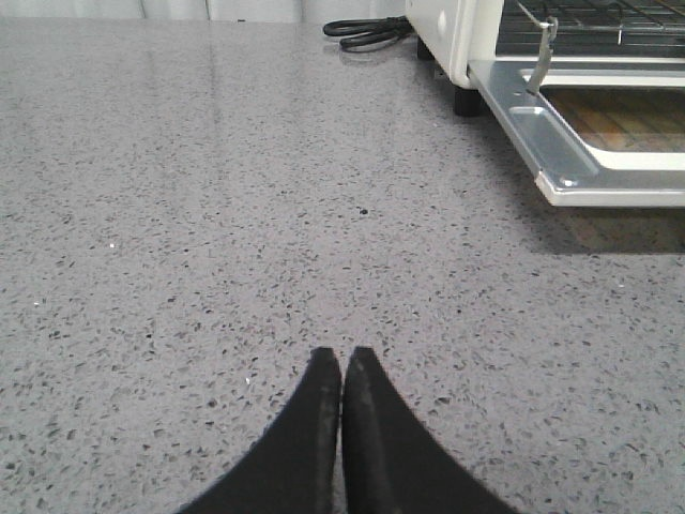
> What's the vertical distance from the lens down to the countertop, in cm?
13.7 cm
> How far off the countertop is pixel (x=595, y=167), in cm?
3.4 cm
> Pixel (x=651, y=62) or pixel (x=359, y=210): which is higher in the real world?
pixel (x=651, y=62)
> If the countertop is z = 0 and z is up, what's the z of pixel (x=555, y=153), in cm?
3.4 cm
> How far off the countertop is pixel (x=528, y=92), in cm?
3.7 cm
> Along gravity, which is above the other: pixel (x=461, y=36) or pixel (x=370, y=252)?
pixel (x=461, y=36)
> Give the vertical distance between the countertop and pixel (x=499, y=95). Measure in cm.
3.8 cm
